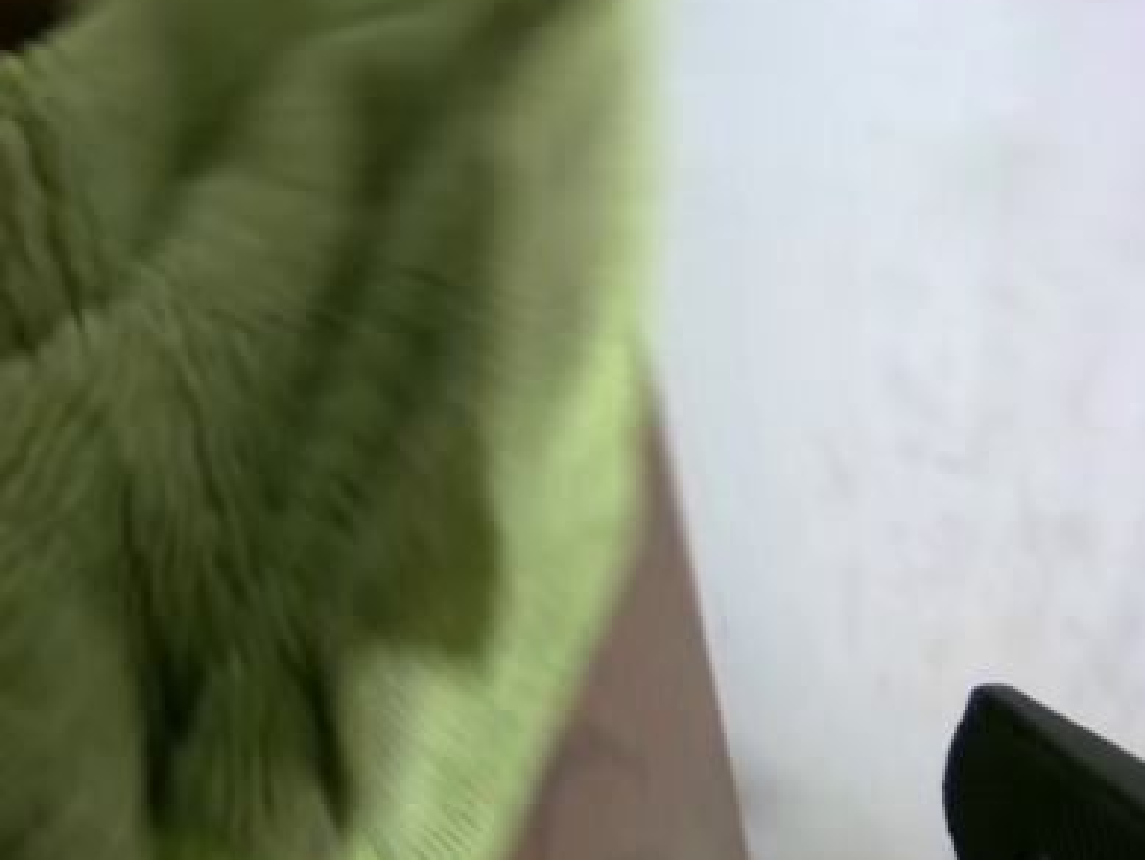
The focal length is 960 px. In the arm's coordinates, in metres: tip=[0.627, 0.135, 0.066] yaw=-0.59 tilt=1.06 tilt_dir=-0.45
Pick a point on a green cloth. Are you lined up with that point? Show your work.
Green cloth: at (136, 278)
Spot straight below the gripper: (33, 551)
Gap right in the picture ≈ 0.008 m
Gap up in the picture ≈ 0.038 m
Picture right, in the arm's axes = (cos(yaw), sin(yaw)) = (cos(-0.59), sin(-0.59)) = (0.831, -0.556)
Picture up, in the arm's axes = (-sin(yaw), cos(yaw)) = (0.556, 0.831)
Move = gap right × picture right + gap up × picture up = 0.008 × (0.831, -0.556) + 0.038 × (0.556, 0.831) = (0.028, 0.027) m
New position = tip + move = (0.627, 0.135) + (0.028, 0.027) = (0.655, 0.162) m
Distance to move = √(0.028² + 0.027²) = 0.039 m
Lined up (within 0.02 m)? 0.039 ≥ 0.02, so no
